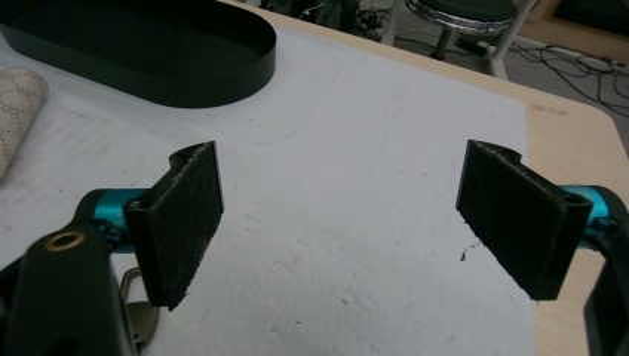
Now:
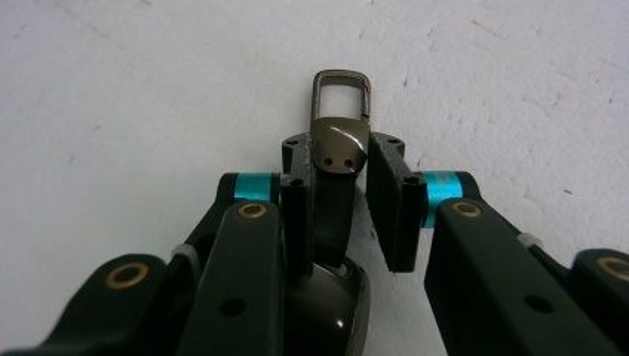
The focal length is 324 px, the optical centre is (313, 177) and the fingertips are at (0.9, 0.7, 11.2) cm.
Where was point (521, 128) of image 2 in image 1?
[271, 283]
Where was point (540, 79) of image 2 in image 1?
[286, 248]
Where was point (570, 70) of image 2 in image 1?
[304, 239]
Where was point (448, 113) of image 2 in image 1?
[225, 281]
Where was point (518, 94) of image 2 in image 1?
[271, 260]
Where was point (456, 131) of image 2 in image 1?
[229, 292]
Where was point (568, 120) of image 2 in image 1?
[301, 273]
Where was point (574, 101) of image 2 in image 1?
[306, 259]
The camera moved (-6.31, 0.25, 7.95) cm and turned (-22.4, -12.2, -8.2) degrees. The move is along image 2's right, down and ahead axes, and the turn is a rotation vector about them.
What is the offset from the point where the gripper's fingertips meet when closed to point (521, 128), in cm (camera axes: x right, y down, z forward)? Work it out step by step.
In image 1: (271, 283)
Lens distortion: small
With the camera's turn undone = (271, 283) rotated by (22.4, 12.2, 8.2) degrees = (336, 151)
Disparity in x = 336 - 521 = -185 px
Pixels from centre = 336 - 313 = 23 px
Depth = (focal length × move right - pixels from centre × move ahead) / disparity = (324 × (-6.31) - 23 × 7.95) / (-185) = (-2044.44 - 182.85) / (-185) = -2227.29 / (-185) = 12.0 cm
Right of the camera = (x - centre x) × depth / focal length = (521 - 313) × 12.0 / 324 = 7.7 cm
Down from the camera = (y - centre y) × depth / focal length = (128 - 177) × 12.0 / 324 = -1.8 cm
Offset = (right, down, depth) - fingertips = (7.7, -1.8, 12.0) - (0.9, 0.7, 11.2) = (6.8, -2.5, 0.8) cm
Between the fingers? no
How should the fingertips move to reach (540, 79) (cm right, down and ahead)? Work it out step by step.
In image 1: (286, 248)
Lens distortion: small
With the camera's turn undone = (286, 248) rotated by (22.4, 12.2, 8.2) degrees = (355, 120)
Disparity in x = 355 - 540 = -185 px
Pixels from centre = 355 - 313 = 42 px
Depth = (focal length × move right - pixels from centre × move ahead) / disparity = (324 × (-6.31) - 42 × 7.95) / (-185) = (-2044.44 - 333.9) / (-185) = -2378.34 / (-185) = 12.9 cm
Right of the camera = (x - centre x) × depth / focal length = (540 - 313) × 12.9 / 324 = 9.0 cm
Down from the camera = (y - centre y) × depth / focal length = (79 - 177) × 12.9 / 324 = -3.9 cm
Offset = (right, down, depth) - fingertips = (9.0, -3.9, 12.9) - (0.9, 0.7, 11.2) = (8.1, -4.6, 1.7) cm
Between the fingers? no
